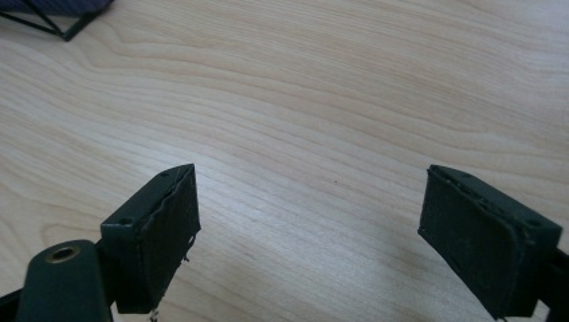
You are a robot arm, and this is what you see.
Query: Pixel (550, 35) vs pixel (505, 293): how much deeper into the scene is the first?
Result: 0.095 meters.
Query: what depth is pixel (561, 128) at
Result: 0.133 meters.
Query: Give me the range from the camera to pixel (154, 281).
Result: 0.067 meters.
